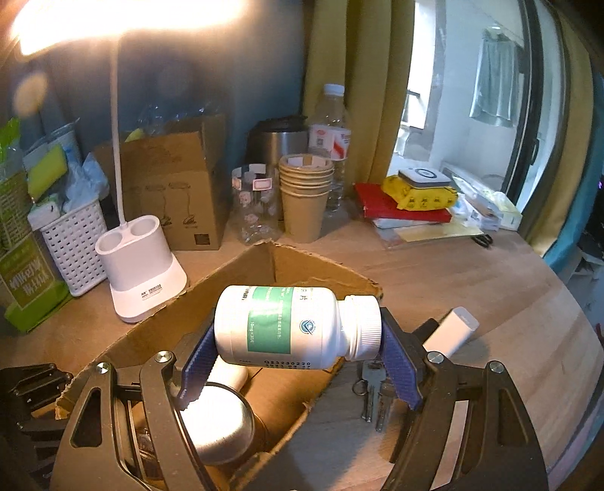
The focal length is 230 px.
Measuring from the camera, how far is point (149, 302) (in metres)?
0.217

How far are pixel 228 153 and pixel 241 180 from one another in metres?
0.109

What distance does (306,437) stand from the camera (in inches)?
5.45

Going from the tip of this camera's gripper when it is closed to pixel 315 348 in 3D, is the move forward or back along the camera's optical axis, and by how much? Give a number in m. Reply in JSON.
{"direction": "back", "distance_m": 0.041}

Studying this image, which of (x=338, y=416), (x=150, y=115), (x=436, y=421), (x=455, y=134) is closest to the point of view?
(x=436, y=421)

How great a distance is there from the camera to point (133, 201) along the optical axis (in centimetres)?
25.6

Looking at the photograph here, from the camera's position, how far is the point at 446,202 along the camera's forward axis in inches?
13.94

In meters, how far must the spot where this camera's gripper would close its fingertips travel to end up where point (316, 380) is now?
0.094

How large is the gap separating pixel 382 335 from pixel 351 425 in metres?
0.116

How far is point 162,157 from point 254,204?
13.0 cm

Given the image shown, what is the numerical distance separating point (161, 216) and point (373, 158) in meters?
0.376

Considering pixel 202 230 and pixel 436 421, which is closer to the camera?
pixel 436 421

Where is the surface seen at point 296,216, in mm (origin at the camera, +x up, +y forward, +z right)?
(41, 314, -3)

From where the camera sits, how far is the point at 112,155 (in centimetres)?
19.9

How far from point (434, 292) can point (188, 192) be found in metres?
0.339

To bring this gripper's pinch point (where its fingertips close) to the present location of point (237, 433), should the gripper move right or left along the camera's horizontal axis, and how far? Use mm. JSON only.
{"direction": "left", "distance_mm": 34}

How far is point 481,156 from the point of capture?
159.5 cm

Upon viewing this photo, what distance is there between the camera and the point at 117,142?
16.0 cm

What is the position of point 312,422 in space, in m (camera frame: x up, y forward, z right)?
(-0.140, 0.149, 0.011)

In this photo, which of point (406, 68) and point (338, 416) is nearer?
point (338, 416)

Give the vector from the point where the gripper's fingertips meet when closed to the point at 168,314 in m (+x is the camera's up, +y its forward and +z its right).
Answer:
(-0.015, 0.024, -0.101)

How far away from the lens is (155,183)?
9.71 inches

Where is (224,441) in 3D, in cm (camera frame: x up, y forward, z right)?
(-10.4, 8.8, -4.0)

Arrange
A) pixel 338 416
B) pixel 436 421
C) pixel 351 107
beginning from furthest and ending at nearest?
1. pixel 351 107
2. pixel 338 416
3. pixel 436 421

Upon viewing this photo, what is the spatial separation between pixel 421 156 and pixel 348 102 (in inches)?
79.35

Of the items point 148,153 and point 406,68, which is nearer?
point 148,153

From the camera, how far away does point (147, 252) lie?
229 millimetres
